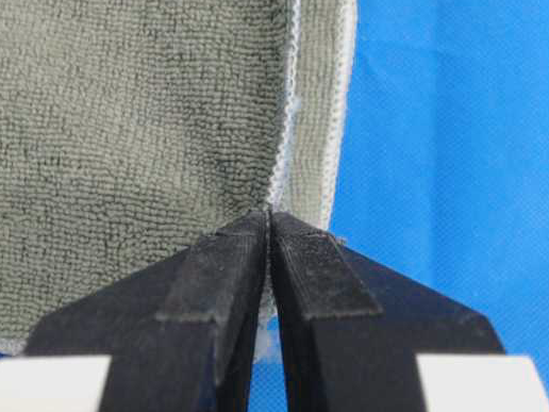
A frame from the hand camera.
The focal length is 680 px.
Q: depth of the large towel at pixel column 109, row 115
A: About 0.195 m.
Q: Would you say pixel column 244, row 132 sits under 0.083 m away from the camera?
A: Nope.
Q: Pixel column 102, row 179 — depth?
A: About 0.192 m.
